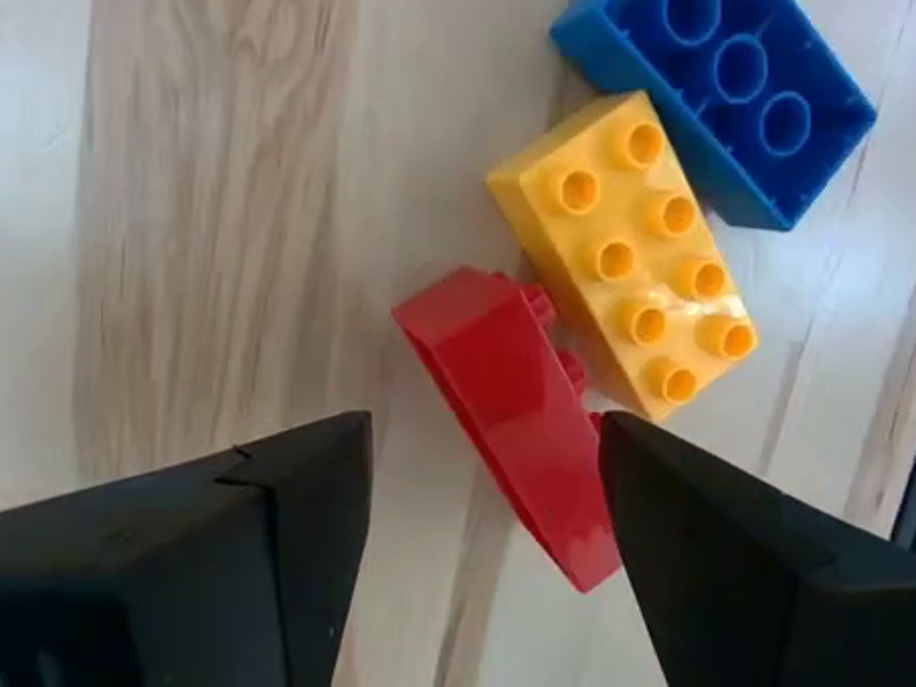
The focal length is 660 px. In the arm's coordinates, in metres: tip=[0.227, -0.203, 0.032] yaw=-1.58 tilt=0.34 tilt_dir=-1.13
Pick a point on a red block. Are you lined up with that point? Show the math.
Red block: pixel (508, 415)
Where the gripper would land: (467, 422)
Offset right in the picture ≈ 0.007 m
Offset up in the picture ≈ 0.001 m
Picture right, in the arm's axes = (cos(yaw), sin(yaw)) = (cos(-1.58), sin(-1.58)) = (-0.009, -1.000)
Picture up, in the arm's axes = (-sin(yaw), cos(yaw)) = (1.000, -0.009)
Move = offset right · picture right + offset up · picture up = 0.007 · (-0.009, -1.000) + 0.001 · (1.000, -0.009) = (0.001, -0.007) m
Goal = tip + move = (0.227, -0.203) + (0.001, -0.007) = (0.228, -0.210) m
Length of the move = √(0.001² + (-0.007)²) = 0.007 m
Lined up (within 0.02 m)? 0.007 < 0.02, so yes
